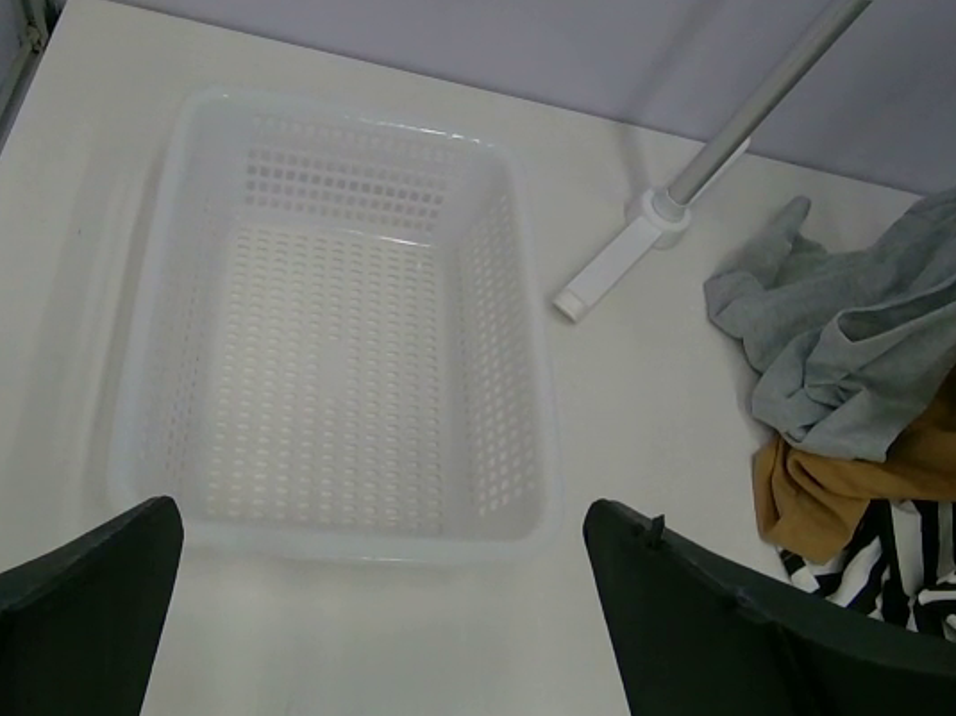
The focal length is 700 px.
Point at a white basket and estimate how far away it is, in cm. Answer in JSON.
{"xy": [336, 381], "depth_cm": 54.2}
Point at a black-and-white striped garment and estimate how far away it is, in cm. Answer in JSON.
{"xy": [901, 570], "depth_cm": 53.6}
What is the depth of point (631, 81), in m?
0.726
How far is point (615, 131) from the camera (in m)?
0.760
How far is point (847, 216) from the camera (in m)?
0.789
